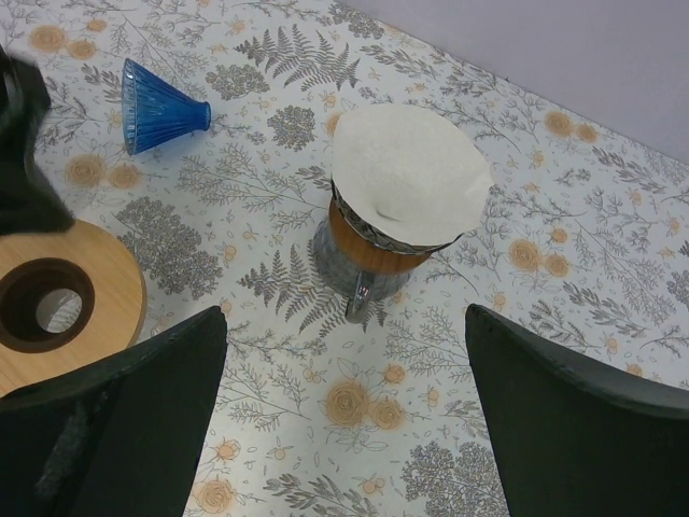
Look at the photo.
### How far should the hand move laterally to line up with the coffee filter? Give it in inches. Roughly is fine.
2 inches right or so.

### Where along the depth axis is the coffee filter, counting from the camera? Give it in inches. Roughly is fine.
Approximately 12 inches.

